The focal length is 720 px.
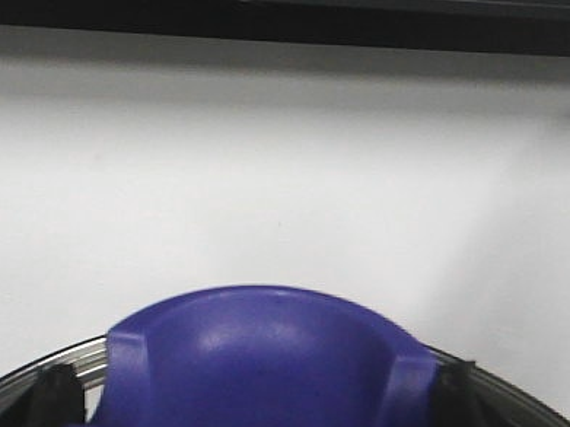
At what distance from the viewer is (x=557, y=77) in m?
0.421

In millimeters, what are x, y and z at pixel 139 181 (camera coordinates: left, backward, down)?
(78, -381, -17)

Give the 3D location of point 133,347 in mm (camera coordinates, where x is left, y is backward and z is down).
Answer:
(25, -118, 22)

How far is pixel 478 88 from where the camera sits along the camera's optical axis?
1.347 feet

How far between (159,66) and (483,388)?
0.243m

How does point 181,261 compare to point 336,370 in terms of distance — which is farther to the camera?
point 181,261

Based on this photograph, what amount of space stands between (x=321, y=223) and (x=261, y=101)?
0.083 m

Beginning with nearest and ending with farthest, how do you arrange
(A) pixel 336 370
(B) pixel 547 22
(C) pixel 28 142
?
(A) pixel 336 370, (B) pixel 547 22, (C) pixel 28 142

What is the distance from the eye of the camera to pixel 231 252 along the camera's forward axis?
411 millimetres

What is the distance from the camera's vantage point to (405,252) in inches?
17.35

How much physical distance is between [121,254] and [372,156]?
0.151 metres

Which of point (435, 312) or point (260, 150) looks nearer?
point (260, 150)

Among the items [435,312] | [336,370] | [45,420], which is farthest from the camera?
[435,312]

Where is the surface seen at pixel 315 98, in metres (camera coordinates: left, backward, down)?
(-0.016, -0.388, -0.062)

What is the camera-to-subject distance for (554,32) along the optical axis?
335 mm

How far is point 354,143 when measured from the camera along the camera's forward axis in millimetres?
405

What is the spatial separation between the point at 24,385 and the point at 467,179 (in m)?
0.321

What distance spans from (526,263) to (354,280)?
114 mm

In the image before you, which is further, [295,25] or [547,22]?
[547,22]

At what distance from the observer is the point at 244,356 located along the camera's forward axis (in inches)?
5.12

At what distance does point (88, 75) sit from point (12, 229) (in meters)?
0.092

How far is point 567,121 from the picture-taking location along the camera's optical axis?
0.433 meters

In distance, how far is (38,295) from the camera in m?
0.391
